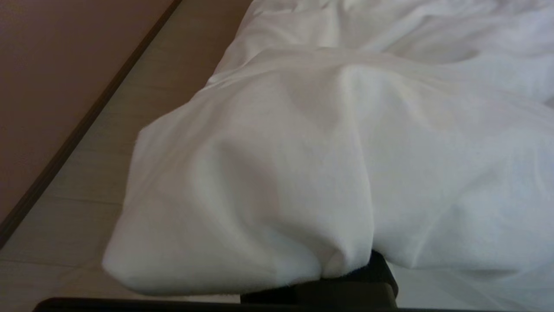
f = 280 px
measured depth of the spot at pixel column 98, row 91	113.6 centimeters
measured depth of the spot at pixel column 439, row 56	34.1 centimeters
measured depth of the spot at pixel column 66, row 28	94.1 centimeters
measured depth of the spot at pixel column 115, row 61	122.7 centimeters
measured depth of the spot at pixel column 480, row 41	37.5 centimeters
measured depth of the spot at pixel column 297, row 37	39.0 centimeters
